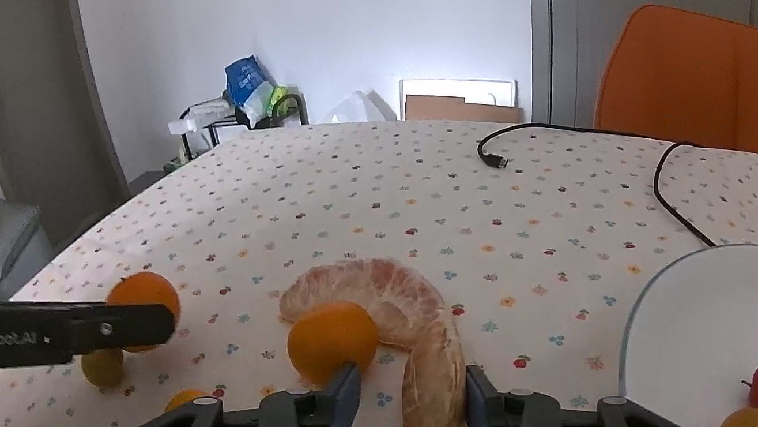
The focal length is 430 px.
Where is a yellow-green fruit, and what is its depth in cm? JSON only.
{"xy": [103, 366], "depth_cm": 18.0}
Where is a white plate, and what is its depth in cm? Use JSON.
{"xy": [742, 304], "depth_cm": 16.4}
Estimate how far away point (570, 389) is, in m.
0.168
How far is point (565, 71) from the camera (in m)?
1.371
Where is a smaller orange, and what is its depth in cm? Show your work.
Position in the image: (332, 342)
Edges: (290, 361), (375, 324)
Span in the image = √((375 − 290)² + (361 − 324)²) = 93 px
True span ≈ 3.9 cm
Depth = focal length × true span ÷ span in the image = 430 × 3.9 ÷ 93 = 18.0 cm
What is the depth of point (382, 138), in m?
0.434
